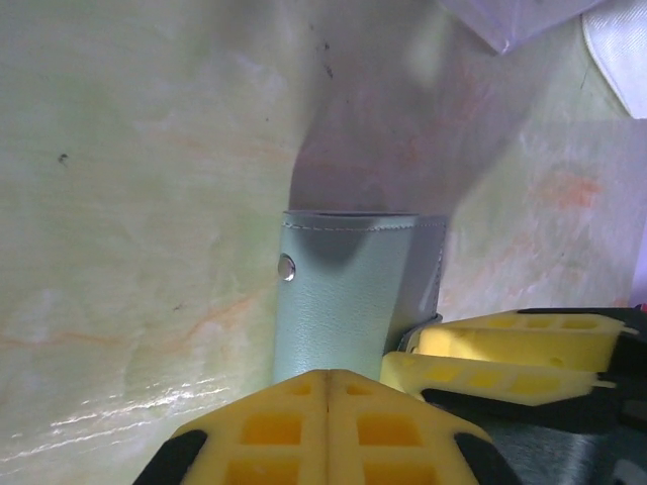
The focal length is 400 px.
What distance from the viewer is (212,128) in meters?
0.10

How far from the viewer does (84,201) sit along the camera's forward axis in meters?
0.09

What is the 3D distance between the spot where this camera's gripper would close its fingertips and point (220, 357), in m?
0.04

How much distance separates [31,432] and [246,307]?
5.6 centimetres

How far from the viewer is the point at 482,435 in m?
0.06

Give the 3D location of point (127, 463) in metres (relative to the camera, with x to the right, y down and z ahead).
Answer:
(-0.050, 0.057, 0.101)

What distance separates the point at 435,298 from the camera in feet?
0.51

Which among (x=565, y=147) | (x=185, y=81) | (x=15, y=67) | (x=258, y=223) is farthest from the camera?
(x=565, y=147)

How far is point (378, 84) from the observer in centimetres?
14.0

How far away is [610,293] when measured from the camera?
1.524 ft

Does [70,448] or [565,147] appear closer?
[70,448]

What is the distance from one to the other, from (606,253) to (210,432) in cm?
47.2

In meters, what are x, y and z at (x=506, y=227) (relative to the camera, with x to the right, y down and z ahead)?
(0.108, -0.008, 0.234)

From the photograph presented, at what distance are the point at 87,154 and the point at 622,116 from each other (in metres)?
0.44

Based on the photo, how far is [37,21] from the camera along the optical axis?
74 millimetres

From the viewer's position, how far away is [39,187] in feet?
0.26

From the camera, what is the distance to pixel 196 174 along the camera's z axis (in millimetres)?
100

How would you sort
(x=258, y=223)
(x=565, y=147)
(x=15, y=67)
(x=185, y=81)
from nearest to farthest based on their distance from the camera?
1. (x=15, y=67)
2. (x=185, y=81)
3. (x=258, y=223)
4. (x=565, y=147)

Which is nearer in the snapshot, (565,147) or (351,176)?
(351,176)

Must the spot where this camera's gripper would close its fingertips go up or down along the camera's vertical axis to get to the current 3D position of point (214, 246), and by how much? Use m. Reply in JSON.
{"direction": "up", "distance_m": 0.029}

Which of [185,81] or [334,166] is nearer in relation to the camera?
[185,81]

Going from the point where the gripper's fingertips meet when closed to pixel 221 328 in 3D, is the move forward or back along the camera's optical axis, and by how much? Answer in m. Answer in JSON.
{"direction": "forward", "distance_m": 0.018}

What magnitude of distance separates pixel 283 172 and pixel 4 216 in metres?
0.07

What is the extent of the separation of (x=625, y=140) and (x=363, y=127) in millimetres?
384

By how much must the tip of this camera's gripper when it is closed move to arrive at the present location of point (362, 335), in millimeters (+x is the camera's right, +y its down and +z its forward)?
(11, -1, 25)

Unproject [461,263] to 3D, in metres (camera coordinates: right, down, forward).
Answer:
(0.070, 0.011, 0.203)

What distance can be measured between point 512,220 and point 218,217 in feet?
0.63
